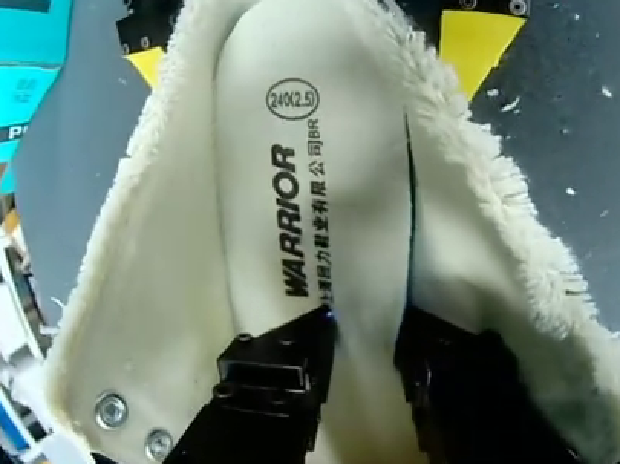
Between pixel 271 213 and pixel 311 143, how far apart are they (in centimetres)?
2.8

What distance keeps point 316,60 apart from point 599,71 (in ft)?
0.311

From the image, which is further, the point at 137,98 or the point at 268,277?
the point at 137,98

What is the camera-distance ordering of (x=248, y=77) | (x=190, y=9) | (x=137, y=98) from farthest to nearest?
(x=137, y=98) > (x=248, y=77) > (x=190, y=9)

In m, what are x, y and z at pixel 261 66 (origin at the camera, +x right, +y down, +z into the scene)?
(-0.017, -0.051, 0.093)

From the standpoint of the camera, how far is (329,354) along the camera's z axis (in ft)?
0.335

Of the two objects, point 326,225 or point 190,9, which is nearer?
point 190,9

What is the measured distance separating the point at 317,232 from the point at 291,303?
0.031m

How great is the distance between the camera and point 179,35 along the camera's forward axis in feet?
0.232

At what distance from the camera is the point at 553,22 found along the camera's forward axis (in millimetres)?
66

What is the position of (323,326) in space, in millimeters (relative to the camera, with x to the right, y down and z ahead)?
(4, 31, 103)

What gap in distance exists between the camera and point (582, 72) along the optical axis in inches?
2.64

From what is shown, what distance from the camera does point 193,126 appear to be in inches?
3.53

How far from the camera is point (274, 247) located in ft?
0.369

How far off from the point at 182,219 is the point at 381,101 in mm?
67

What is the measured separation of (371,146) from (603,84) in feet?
0.275

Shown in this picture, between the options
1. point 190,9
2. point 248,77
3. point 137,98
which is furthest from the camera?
point 137,98

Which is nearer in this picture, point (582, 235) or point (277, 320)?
point (582, 235)

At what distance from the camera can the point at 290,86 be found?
9.2 cm

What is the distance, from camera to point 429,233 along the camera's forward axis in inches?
3.39

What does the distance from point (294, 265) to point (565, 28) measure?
12.5cm

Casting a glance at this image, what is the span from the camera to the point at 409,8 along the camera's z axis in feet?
0.282

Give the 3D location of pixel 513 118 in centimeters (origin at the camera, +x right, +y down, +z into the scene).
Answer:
(6.3, -3.5, 8.2)
